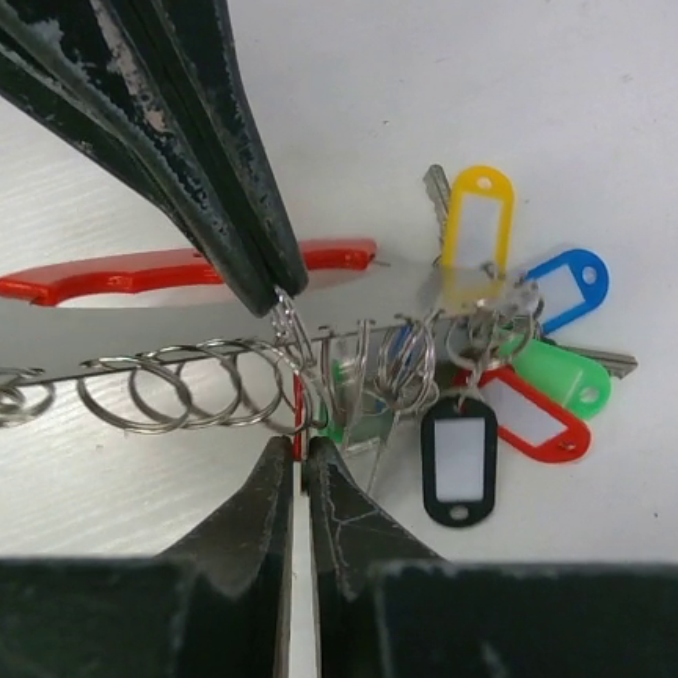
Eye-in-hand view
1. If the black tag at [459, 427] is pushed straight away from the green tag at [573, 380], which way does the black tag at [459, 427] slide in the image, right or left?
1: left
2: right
1
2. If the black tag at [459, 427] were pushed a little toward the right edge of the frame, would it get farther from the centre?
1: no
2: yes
2
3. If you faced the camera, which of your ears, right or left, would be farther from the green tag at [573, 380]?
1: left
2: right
2
